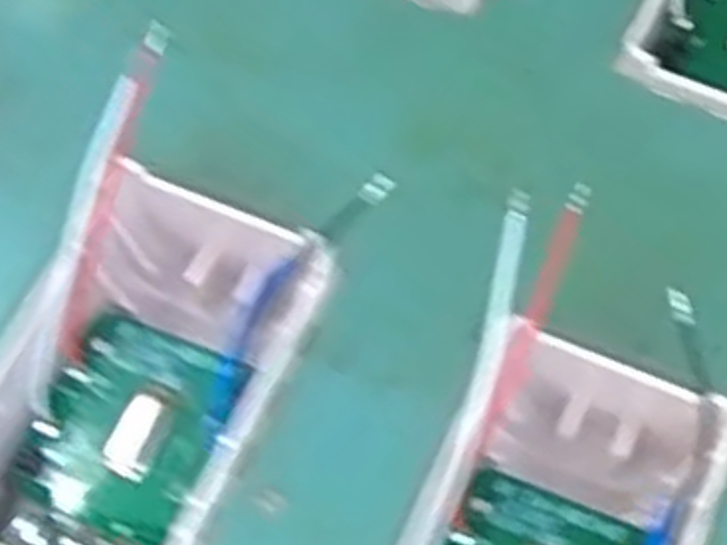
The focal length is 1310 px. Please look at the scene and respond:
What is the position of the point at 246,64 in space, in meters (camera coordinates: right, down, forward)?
(-0.009, -0.017, 0.109)

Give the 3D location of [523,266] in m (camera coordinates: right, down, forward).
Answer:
(0.011, 0.000, 0.092)

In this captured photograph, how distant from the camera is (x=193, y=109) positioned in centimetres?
10.7

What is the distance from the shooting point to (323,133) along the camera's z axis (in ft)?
0.35

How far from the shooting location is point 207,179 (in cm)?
10.4

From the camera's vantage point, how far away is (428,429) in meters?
0.09

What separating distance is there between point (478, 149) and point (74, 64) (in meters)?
0.03

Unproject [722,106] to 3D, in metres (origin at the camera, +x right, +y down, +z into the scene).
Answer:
(0.029, -0.014, 0.105)

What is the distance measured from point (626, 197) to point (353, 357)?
0.99 inches

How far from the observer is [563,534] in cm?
9.8

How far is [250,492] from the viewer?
0.09 meters

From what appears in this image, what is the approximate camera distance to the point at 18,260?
3.98 inches

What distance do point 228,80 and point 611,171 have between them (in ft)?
0.10

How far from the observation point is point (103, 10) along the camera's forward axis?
11.1cm

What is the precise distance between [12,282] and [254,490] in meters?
0.02

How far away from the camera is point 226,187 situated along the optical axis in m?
0.10

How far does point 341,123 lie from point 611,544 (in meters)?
0.04
